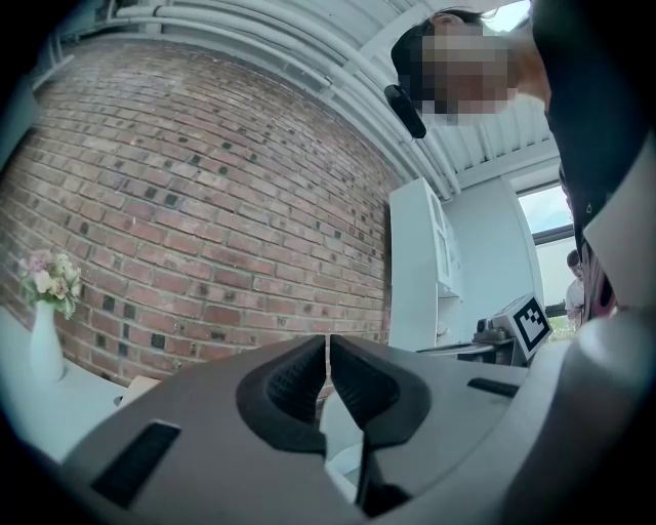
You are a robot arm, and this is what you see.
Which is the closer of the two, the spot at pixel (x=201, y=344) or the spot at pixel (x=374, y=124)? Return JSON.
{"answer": "spot at pixel (x=201, y=344)"}
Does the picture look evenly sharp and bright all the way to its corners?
No, the view is fisheye-distorted and somewhat soft, with the corners fading to black.
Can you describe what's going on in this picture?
A wide-angle camera looks past a gripper with two dark, ridged fingers into a room with a brick wall, white furniture and a white ceiling with exposed pipes. A person with a pixelated face leans in at the upper right, and a white vase of flowers stands on the left. Another person is partly visible near the window on the right.
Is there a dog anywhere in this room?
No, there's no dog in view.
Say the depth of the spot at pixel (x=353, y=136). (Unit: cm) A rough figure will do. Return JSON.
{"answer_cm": 109}
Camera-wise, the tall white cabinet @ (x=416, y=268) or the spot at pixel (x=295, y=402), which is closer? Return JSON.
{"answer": "spot at pixel (x=295, y=402)"}
